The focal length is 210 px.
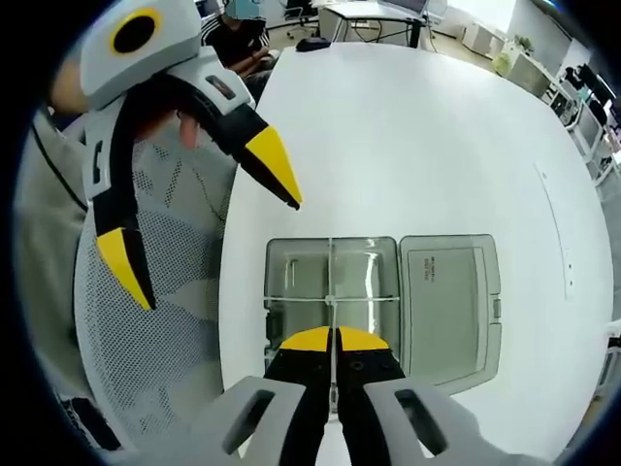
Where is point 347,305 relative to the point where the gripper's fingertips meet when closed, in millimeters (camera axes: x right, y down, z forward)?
(11, 17, 78)

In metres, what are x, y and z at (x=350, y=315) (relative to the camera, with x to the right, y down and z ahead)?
(0.025, 0.083, 0.202)

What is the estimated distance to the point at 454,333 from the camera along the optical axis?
0.555 ft

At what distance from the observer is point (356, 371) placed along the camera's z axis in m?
0.066

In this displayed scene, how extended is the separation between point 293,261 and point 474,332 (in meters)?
0.225

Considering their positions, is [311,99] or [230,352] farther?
[311,99]

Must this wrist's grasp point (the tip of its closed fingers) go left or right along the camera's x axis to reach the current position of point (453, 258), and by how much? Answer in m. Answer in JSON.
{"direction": "right", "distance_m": 0.122}

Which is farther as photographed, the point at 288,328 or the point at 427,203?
the point at 427,203

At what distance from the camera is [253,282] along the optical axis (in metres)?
0.222

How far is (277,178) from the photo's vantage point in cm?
10.7

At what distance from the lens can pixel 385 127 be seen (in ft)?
0.909

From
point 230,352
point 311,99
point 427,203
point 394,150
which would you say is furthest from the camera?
point 311,99

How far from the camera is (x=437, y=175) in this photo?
24.6cm

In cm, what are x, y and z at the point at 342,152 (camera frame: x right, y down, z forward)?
(2.1, -11.5, 26.6)

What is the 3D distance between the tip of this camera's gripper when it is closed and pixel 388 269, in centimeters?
8.8

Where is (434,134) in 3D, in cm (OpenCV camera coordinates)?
(17.5, -16.5, 27.0)

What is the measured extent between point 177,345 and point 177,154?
24.3cm

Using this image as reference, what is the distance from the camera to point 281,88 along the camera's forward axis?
1.093ft

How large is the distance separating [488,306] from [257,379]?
0.751ft

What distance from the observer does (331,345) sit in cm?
8.5

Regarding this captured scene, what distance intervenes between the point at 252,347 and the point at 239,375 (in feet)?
0.154

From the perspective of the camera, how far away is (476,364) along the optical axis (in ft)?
0.479

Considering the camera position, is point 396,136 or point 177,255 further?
point 396,136

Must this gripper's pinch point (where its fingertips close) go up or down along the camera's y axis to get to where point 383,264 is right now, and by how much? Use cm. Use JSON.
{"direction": "up", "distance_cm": 2.5}

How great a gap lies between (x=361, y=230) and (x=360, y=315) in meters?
0.094

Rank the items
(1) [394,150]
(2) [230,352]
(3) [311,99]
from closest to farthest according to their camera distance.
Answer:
(2) [230,352] → (1) [394,150] → (3) [311,99]

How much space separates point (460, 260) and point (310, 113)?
31.0cm
